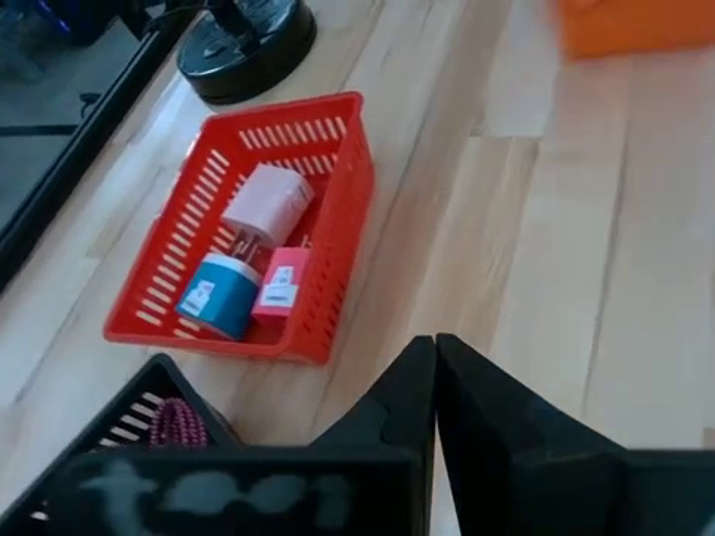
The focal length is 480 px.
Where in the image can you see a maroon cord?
[183, 425]

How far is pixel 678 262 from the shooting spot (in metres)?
0.21

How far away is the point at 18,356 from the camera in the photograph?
0.36 m

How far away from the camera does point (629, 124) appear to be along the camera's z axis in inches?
10.06

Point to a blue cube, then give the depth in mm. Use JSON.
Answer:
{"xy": [219, 292], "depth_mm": 267}

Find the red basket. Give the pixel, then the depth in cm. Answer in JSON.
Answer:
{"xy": [249, 240], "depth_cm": 29.5}

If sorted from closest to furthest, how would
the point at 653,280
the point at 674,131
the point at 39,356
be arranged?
the point at 653,280 → the point at 674,131 → the point at 39,356

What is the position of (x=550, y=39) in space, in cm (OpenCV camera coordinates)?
(12.9, -15.3, 31.3)

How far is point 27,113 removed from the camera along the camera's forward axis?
289.2cm

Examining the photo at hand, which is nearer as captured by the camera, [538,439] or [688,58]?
[538,439]

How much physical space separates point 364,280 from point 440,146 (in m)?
0.10

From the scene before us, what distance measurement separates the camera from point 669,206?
0.22 meters

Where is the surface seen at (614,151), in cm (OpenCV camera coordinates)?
(13.9, -6.3, 25.1)

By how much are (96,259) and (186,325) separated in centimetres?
15.6

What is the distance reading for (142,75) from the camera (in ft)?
1.68

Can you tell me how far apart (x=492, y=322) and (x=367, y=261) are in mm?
84

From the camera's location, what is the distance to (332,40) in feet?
1.36

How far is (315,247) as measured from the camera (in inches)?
9.09

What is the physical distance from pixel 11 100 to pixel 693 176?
3.75m

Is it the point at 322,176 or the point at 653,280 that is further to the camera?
the point at 322,176

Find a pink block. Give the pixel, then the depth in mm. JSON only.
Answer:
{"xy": [268, 206], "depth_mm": 294}
